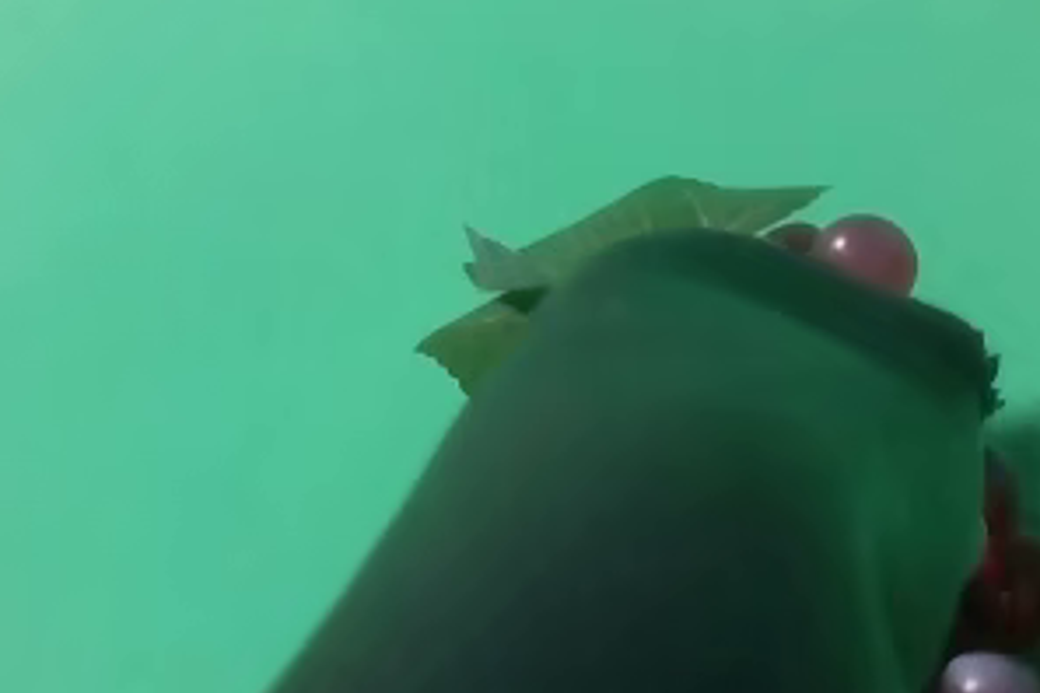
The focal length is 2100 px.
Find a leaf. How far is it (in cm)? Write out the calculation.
Pixel: (674, 201)
Edge pixels: (466, 268), (771, 189)
Span in the image = √((771 - 466)² + (268 - 189)²) = 315 px
Real span ≈ 6.0 cm
Depth = focal length · real span / span in the image = 2100 · 6.0 / 315 = 40.0 cm
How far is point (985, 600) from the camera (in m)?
0.330
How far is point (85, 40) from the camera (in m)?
0.661
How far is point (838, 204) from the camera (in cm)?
43.4
